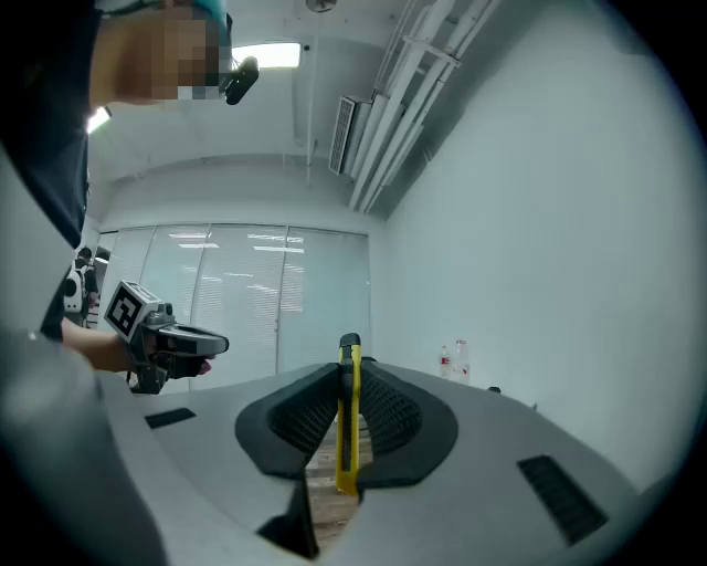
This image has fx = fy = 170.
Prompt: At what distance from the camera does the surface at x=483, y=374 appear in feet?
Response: around 2.6 feet

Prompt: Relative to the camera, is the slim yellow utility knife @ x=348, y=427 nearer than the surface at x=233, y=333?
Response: yep

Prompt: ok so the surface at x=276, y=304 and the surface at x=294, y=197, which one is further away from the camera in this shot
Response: the surface at x=294, y=197

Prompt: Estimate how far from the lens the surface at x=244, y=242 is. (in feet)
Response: around 6.5 feet

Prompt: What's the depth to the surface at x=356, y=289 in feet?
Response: around 7.1 feet

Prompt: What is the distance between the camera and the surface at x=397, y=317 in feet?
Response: around 6.4 feet

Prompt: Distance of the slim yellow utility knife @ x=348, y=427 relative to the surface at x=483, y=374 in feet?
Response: around 3.8 feet

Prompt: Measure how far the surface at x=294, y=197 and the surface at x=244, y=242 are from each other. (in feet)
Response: around 3.3 feet

